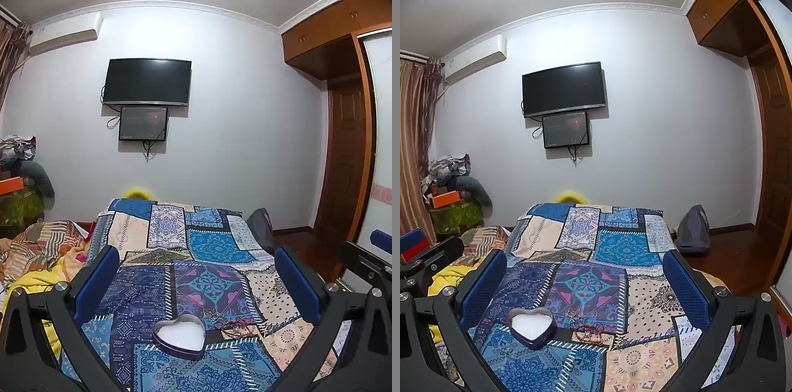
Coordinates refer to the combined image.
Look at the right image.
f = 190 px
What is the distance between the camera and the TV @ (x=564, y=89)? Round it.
140 centimeters.

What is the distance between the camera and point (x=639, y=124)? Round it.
151 centimeters.

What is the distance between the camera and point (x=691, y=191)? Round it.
163 centimeters.

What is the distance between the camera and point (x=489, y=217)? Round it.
183 centimeters.

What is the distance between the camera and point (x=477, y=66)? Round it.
135 centimeters.

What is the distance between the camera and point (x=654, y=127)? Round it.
151 centimeters.

